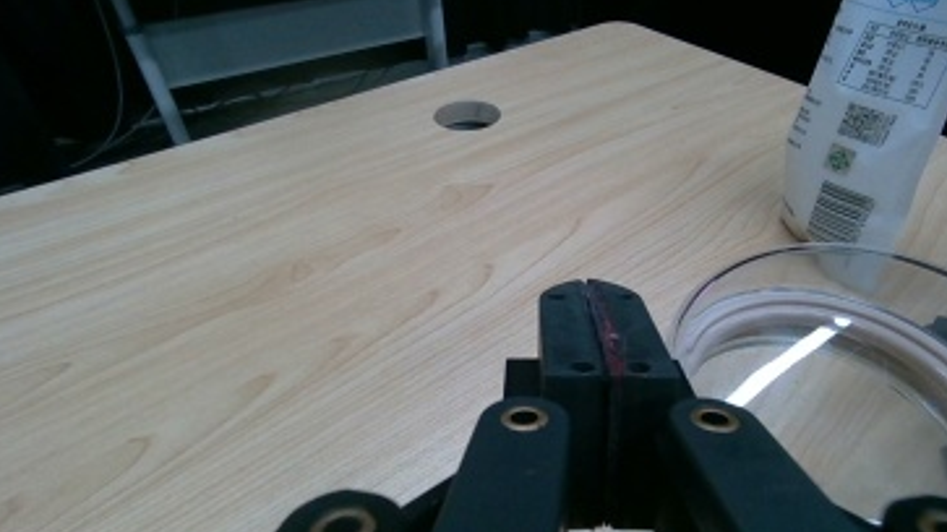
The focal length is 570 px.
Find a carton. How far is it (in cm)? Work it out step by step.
Position in the image: (875, 103)
Edges: (811, 74), (939, 127)
Span in pixels = sqrt((939 - 811)**2 + (127 - 74)**2) = 139 px
Physical span ~ 6.0 cm
Depth = focal length * physical span / span in pixels = 570 * 6.0 / 139 = 24.6 cm
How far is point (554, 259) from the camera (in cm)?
30.2
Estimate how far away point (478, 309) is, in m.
0.274
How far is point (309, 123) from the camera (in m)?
0.409
